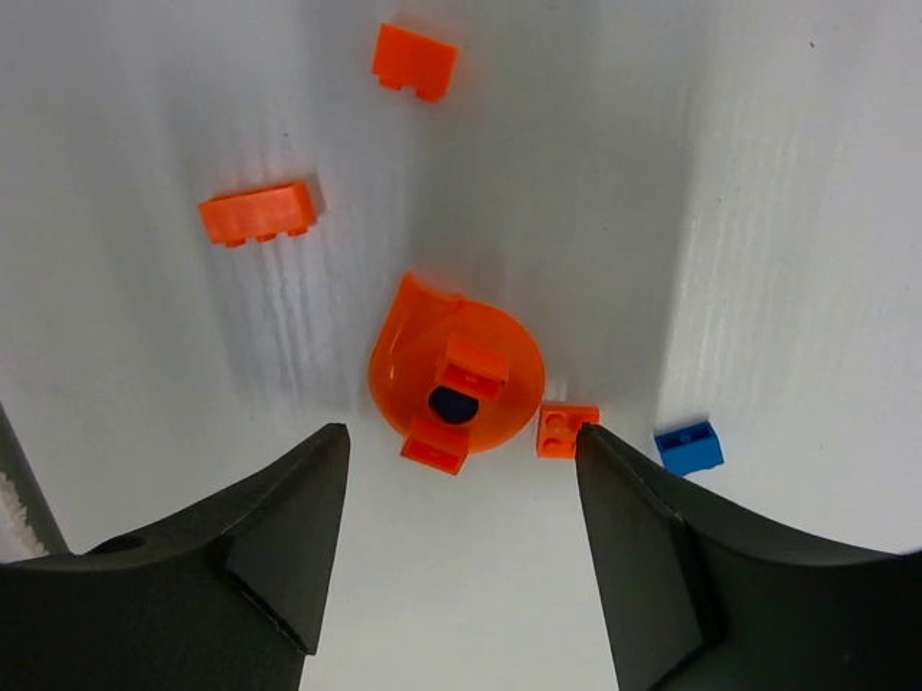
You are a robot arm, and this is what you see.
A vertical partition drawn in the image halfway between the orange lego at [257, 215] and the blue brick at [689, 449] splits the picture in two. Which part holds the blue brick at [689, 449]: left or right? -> right
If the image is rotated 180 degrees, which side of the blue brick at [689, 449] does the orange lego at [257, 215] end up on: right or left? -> right
